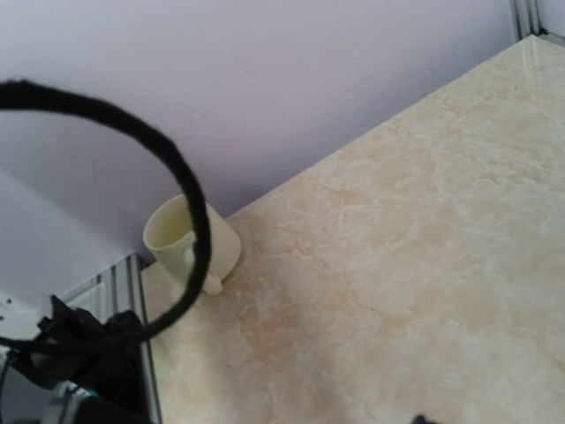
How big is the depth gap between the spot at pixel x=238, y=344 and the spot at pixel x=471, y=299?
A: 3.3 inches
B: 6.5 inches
A
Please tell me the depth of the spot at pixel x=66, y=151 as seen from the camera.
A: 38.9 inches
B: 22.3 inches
B
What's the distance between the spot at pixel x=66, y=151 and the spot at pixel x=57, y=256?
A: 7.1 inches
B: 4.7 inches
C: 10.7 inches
A
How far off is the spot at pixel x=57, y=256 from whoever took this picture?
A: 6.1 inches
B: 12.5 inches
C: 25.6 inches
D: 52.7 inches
C
